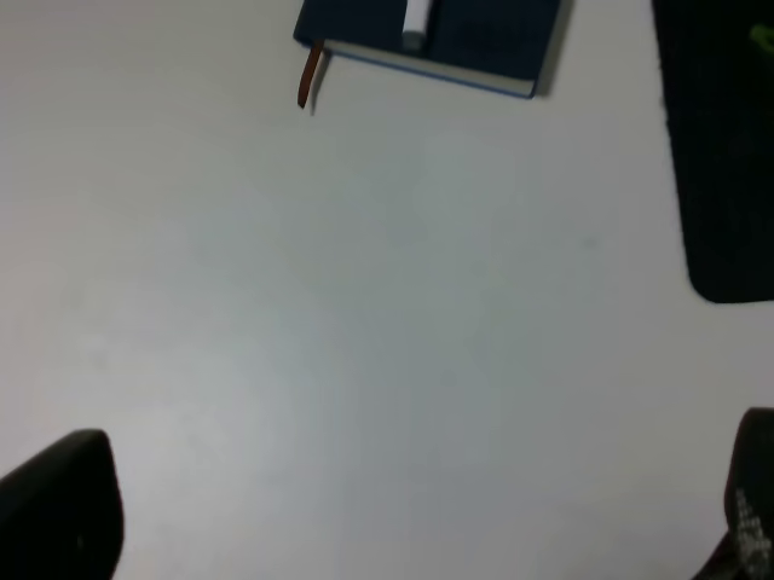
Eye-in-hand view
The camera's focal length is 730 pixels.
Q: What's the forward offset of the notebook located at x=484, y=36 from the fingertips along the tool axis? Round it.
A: around 14 in
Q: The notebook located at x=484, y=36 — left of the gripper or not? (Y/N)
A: N
